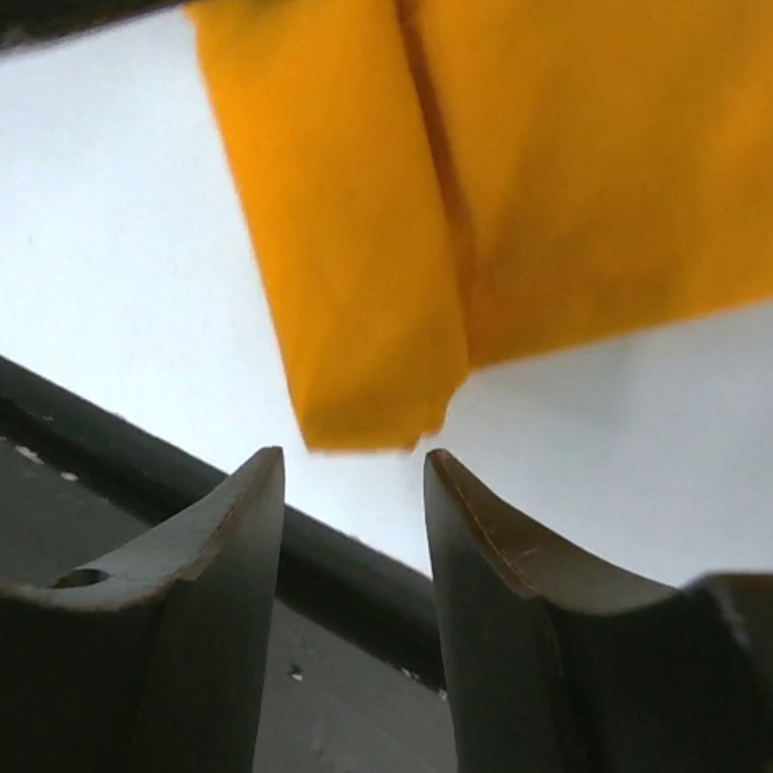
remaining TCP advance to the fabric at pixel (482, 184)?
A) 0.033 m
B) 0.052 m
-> B
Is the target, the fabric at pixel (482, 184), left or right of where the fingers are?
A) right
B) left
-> A
